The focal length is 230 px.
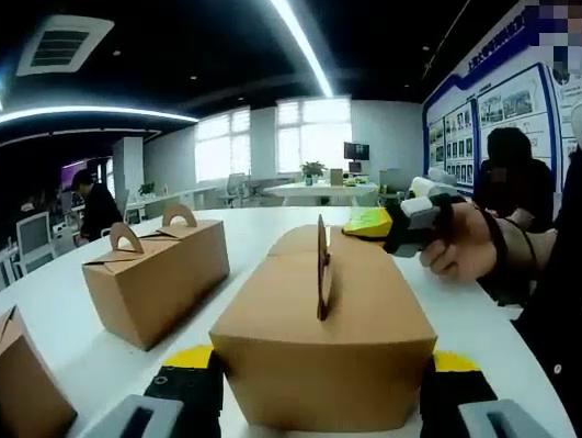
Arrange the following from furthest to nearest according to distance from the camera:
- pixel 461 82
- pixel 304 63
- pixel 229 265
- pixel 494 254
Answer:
pixel 304 63 → pixel 461 82 → pixel 229 265 → pixel 494 254

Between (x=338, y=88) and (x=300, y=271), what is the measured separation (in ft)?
15.85

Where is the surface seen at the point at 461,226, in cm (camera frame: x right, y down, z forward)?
(20.5, 0.4, 22.5)

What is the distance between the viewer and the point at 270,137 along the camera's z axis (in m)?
4.80

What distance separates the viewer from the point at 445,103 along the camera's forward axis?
2470 mm

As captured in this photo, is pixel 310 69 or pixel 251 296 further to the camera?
pixel 310 69

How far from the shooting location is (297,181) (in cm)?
475.1

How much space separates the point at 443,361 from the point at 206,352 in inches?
4.27

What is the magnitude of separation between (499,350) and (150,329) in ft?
1.08

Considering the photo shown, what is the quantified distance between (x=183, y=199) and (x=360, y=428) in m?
4.28

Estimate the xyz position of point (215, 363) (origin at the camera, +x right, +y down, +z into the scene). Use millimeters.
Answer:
(-36, 63, 86)

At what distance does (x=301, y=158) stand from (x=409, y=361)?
485.7 cm

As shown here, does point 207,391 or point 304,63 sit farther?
point 304,63

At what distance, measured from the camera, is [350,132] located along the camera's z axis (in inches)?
172.03

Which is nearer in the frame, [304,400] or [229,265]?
[304,400]

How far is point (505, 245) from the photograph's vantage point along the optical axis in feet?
0.65

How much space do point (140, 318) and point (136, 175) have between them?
6.20m

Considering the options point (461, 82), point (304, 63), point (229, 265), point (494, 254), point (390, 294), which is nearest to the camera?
point (390, 294)

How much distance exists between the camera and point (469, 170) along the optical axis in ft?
6.72

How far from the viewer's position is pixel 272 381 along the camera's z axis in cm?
8.5

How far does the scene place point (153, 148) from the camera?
5.44 meters

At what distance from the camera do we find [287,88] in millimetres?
4100

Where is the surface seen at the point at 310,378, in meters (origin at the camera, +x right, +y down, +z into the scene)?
(0.007, 0.066, 0.081)
